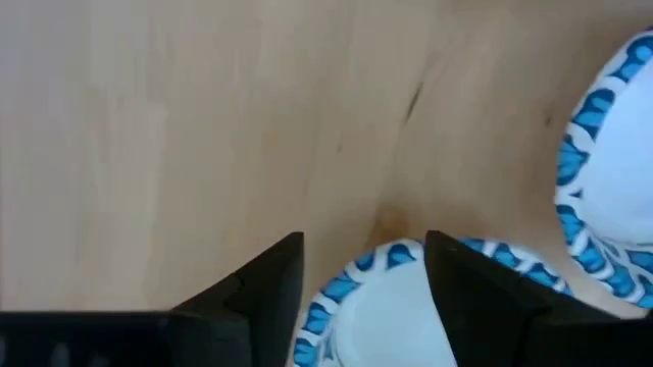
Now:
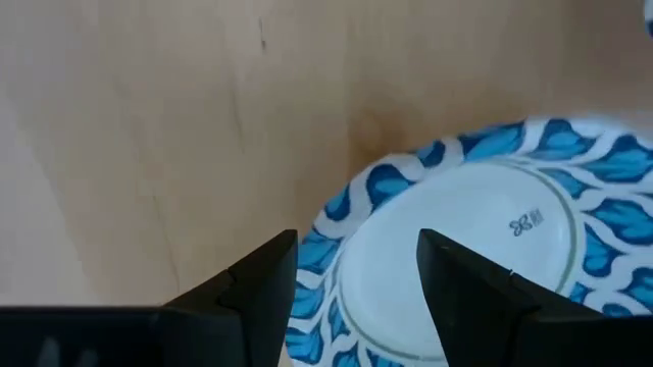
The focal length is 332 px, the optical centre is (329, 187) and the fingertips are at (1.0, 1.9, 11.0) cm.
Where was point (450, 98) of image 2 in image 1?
[443, 213]
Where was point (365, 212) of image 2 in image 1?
[381, 270]
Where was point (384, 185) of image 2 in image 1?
[397, 256]
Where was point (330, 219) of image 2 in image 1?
[357, 268]
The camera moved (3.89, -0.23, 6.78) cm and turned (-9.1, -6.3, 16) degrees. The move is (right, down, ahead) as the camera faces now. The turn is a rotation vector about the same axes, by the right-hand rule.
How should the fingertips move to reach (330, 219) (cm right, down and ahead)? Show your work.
In image 1: (357, 268)
Lens distortion: small
Corrected for the turn = (357, 268) rotated by (9.1, 6.3, -16) degrees = (407, 200)
Shift in x = 407 − 330 = 77 px
Pixels from centre = 407 − 329 = 78 px
Depth = (focal length × move right − pixels from centre × move ahead) / shift = (332 × 3.89 − 78 × 6.78) / 77 = (1291.48 − 528.84) / 77 = 762.64 / 77 = 9.9 cm
Right of the camera = (x − centre x) × depth / focal length = (330 − 329) × 9.9 / 332 = 0.0 cm
Down from the camera = (y − centre y) × depth / focal length = (219 − 187) × 9.9 / 332 = 1.0 cm
From the fingertips = (right, down, depth) − fingertips = (0.0, 1.0, 9.9) − (1.0, 1.9, 11.0) = (-1.0, -0.9, -1.1) cm
If I closed now, would that point be between the fingertips? maybe
